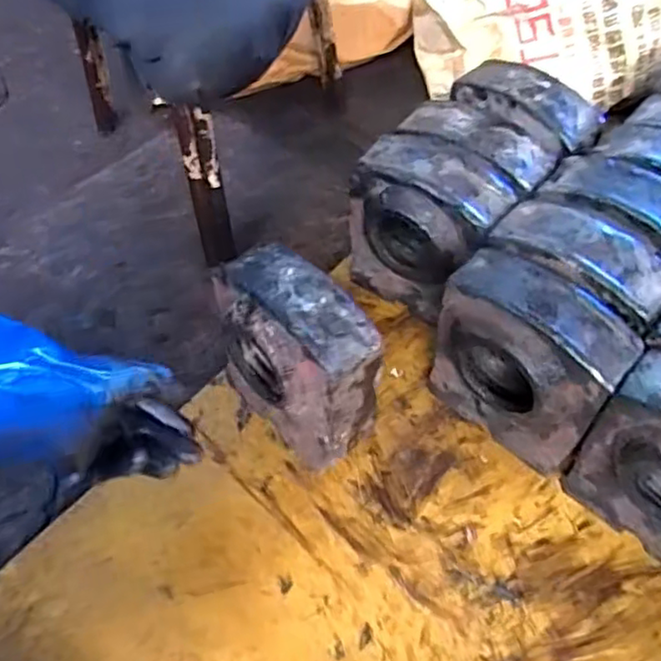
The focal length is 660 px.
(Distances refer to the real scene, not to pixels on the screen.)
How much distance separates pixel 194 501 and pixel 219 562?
0.065 metres

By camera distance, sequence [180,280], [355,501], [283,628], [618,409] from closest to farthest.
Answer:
[618,409]
[283,628]
[355,501]
[180,280]

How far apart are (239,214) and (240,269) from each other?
289mm

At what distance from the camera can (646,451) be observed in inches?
19.18

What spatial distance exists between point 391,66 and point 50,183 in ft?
1.668

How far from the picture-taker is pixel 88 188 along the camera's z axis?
872 mm

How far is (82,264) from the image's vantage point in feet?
2.621

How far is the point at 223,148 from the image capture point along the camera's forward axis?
2.945 feet

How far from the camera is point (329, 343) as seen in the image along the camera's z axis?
517mm

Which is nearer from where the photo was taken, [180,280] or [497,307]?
[497,307]

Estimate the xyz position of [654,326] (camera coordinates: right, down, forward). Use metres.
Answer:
(0.259, -0.003, 0.527)

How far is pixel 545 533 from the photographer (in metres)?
0.595

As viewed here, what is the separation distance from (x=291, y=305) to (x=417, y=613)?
0.284 m

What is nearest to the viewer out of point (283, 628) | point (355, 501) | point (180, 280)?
point (283, 628)

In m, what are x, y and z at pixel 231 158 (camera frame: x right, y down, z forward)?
(-0.134, -0.232, 0.889)

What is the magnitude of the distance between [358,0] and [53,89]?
0.474 m

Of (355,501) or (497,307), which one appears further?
(355,501)

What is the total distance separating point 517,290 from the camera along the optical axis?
1.741 ft

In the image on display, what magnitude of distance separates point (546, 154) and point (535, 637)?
0.435 meters

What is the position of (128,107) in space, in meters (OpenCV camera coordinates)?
(-0.284, -0.315, 0.928)

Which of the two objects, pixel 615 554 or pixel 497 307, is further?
pixel 615 554

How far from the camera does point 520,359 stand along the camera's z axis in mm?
522

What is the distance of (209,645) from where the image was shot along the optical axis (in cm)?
55.0
